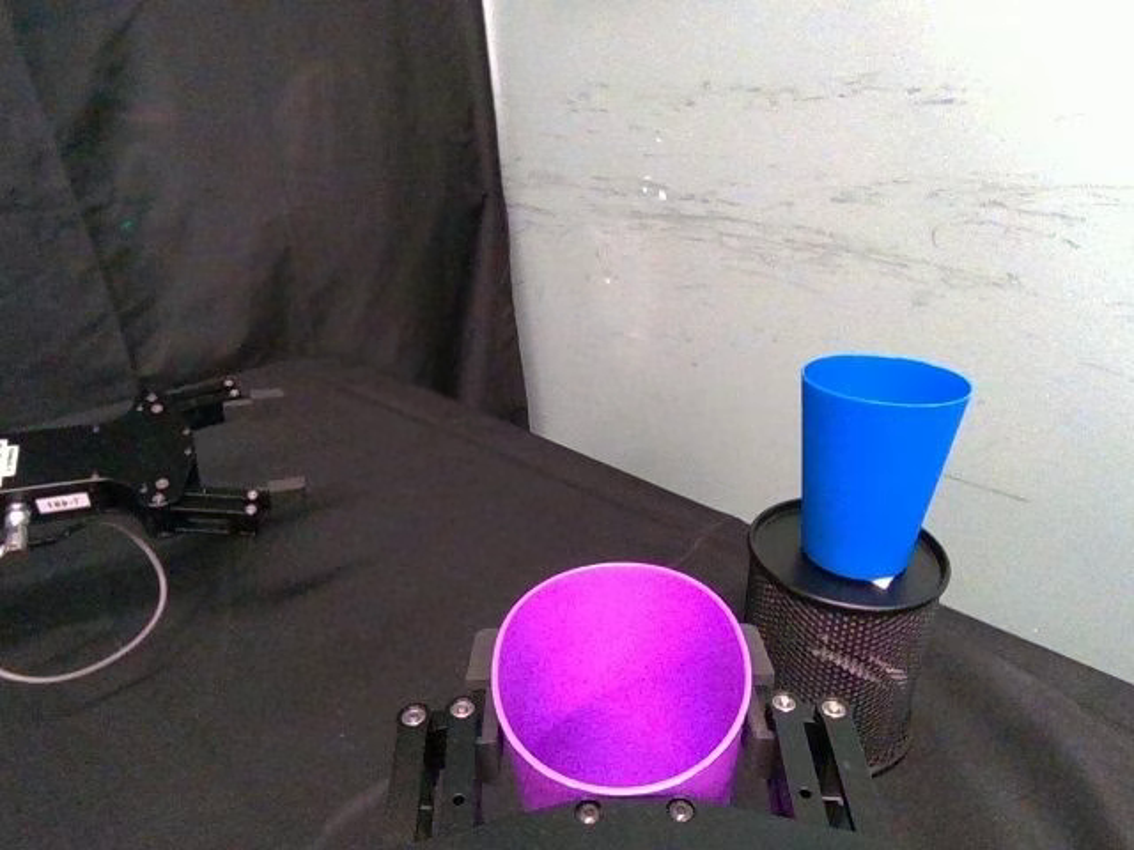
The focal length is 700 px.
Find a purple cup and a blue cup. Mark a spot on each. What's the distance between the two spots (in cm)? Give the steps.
Purple cup: pixel (621, 659), depth ~ 16.8 cm
Blue cup: pixel (879, 415), depth ~ 25.0 cm
Offset across the image ~ 11.7 cm
Depth offset = 25.0 - 16.8 = 8.2 cm
Distance = sqrt(offset across the image**2 + depth offset**2) = sqrt(11.7**2 + 8.2**2) = 14.3 cm
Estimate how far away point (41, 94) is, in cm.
63.3
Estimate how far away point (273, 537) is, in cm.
49.8
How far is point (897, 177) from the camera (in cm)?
60.3
